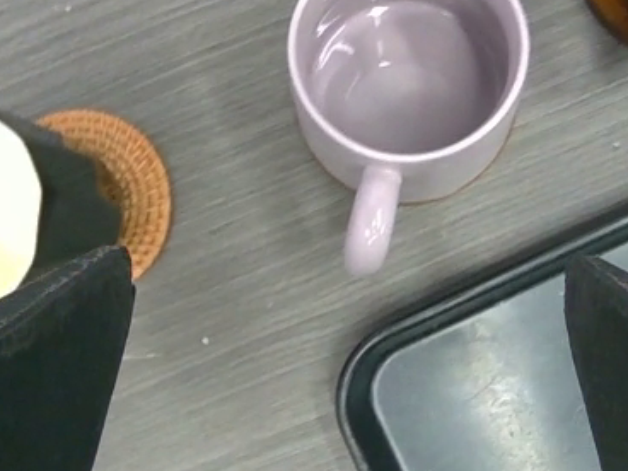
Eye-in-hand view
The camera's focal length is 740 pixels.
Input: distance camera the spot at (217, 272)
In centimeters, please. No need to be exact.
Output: I'd estimate 37 cm.
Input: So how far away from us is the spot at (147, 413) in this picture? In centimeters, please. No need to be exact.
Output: Roughly 38 cm.
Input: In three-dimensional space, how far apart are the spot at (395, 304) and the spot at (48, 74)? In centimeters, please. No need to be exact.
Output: That's roughly 21 cm.
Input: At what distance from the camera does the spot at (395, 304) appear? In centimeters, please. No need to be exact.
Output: 36 cm.
